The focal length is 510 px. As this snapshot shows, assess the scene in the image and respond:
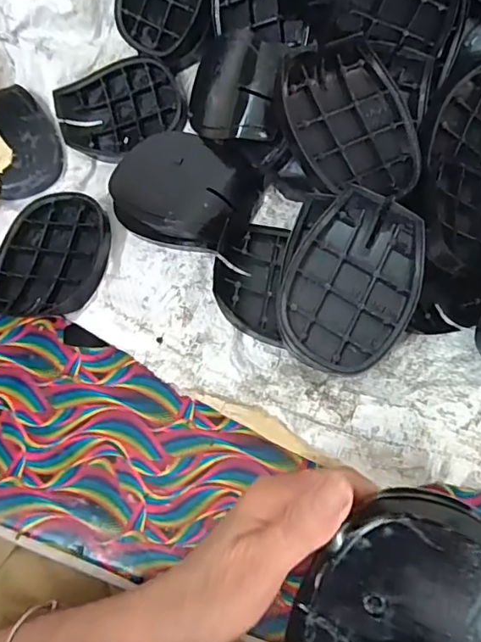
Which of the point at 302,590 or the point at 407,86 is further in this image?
the point at 407,86

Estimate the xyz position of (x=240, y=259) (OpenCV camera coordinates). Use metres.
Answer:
(0.000, -0.050, 0.403)

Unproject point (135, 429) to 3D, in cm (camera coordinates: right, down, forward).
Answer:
(-7.8, 8.1, 39.3)

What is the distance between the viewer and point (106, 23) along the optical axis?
19.94 inches

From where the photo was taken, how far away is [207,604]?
238mm

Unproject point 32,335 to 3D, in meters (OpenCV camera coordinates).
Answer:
(-0.171, 0.011, 0.432)

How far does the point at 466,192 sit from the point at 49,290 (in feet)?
1.15

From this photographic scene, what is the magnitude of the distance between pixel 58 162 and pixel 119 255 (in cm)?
12.1

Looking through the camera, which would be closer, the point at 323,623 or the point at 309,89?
the point at 323,623

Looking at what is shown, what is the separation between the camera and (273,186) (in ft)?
1.46

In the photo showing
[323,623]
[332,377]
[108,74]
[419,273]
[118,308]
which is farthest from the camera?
[108,74]

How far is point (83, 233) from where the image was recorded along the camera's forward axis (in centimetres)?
44.9

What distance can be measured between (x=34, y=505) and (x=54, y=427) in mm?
55

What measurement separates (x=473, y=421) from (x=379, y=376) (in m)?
0.07

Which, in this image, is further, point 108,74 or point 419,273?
point 108,74

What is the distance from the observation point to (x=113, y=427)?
0.40 m

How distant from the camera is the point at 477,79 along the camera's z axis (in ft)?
1.25

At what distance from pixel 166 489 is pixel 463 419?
8.53 inches

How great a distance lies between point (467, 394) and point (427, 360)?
3.8cm

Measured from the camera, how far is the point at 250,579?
0.765 ft

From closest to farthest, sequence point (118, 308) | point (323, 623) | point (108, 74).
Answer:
point (323, 623)
point (118, 308)
point (108, 74)

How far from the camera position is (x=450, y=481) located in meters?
0.34

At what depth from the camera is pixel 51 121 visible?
19.10 inches
